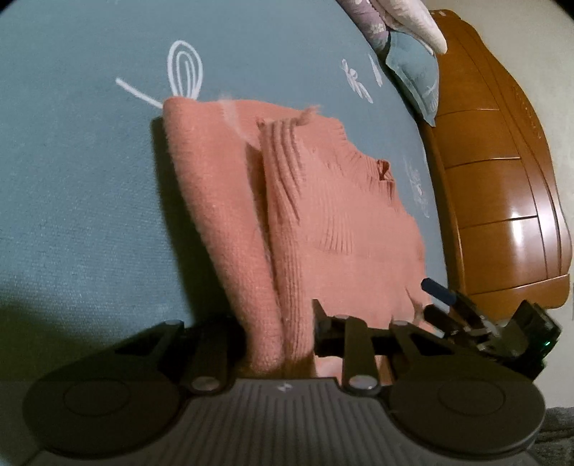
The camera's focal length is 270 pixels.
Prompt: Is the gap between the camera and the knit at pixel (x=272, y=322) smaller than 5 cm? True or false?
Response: False.

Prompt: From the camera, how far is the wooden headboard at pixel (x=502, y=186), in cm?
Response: Approximately 77.9 cm.

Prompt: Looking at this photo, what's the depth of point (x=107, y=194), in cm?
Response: Approximately 8.6 cm.

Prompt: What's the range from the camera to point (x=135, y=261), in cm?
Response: Approximately 9.3 cm.

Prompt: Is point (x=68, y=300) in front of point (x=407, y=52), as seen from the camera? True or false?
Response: True.

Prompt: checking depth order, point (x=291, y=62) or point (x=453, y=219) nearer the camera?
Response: Point (x=291, y=62).

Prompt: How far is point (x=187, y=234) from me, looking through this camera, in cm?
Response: Approximately 11.5 cm.

